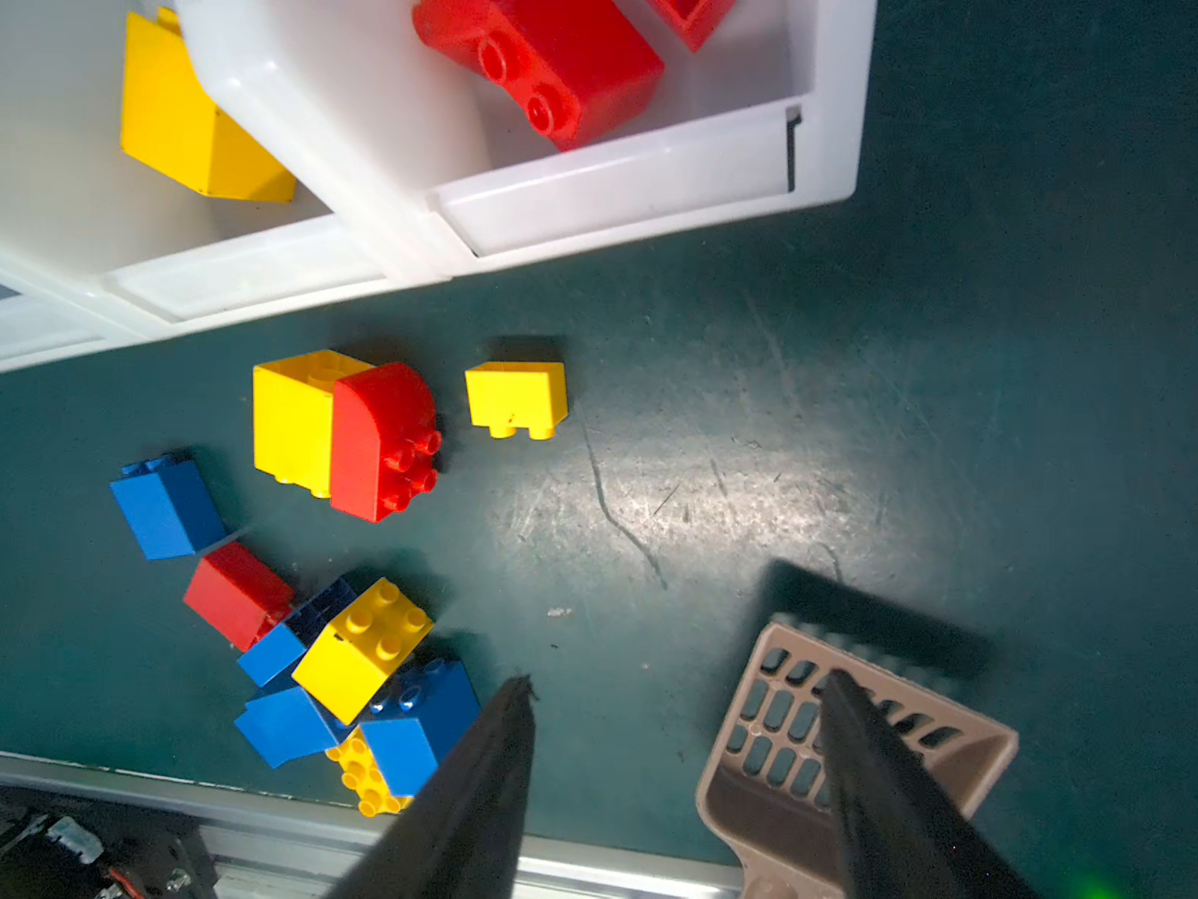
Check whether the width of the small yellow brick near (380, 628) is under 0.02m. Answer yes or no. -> no
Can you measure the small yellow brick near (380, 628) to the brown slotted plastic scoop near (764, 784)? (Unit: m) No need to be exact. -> about 0.18m
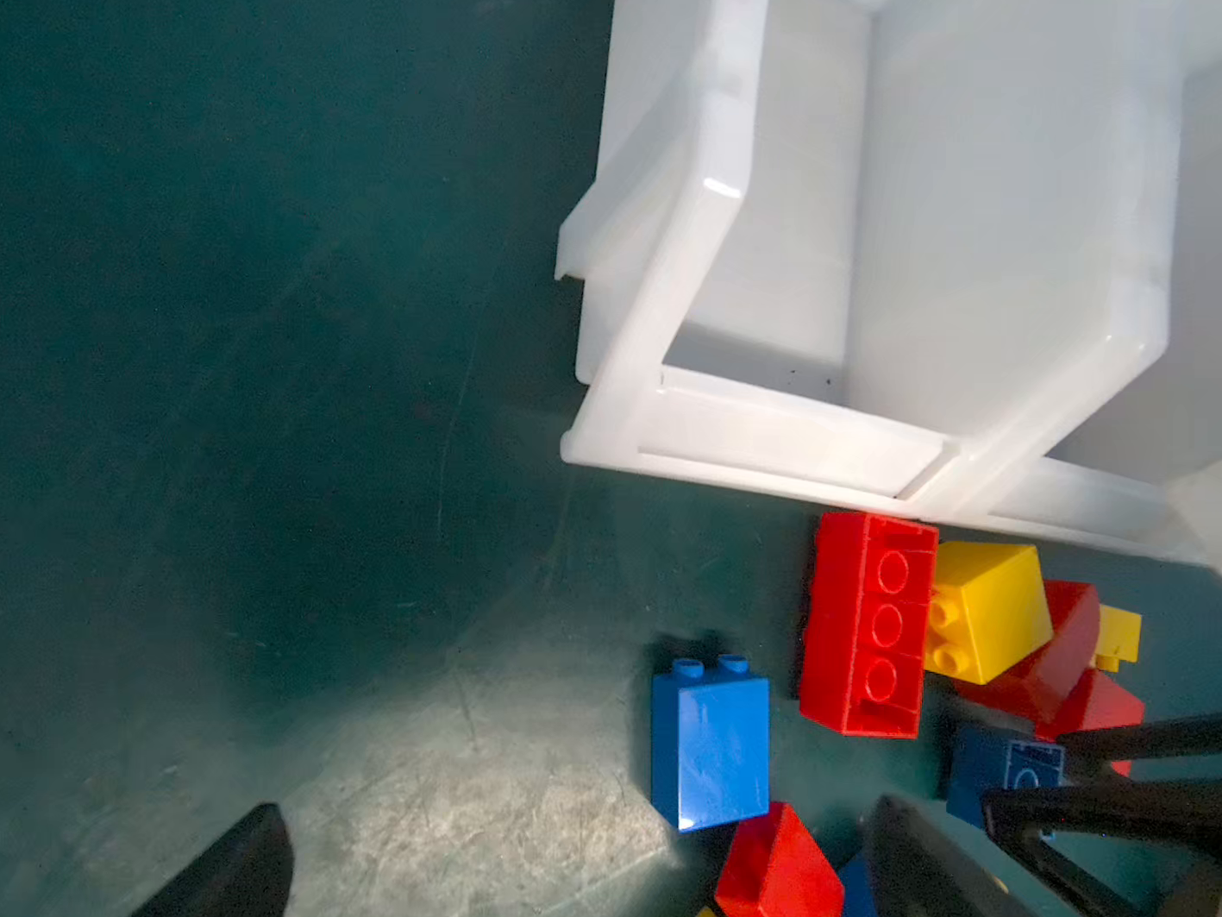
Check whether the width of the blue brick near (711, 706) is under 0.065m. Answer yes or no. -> yes
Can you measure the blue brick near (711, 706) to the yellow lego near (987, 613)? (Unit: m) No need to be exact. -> about 0.10m
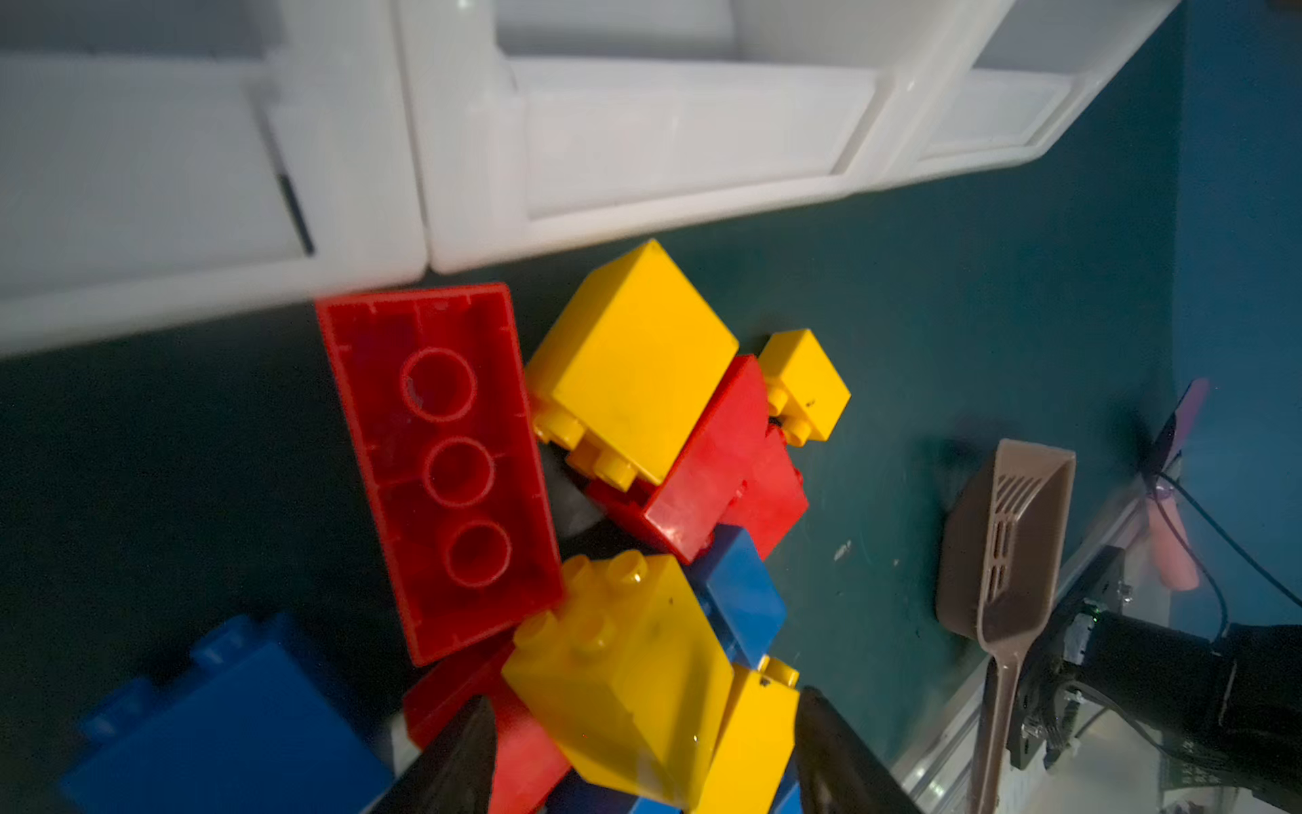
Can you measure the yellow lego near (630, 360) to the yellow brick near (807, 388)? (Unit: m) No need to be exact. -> about 0.07m
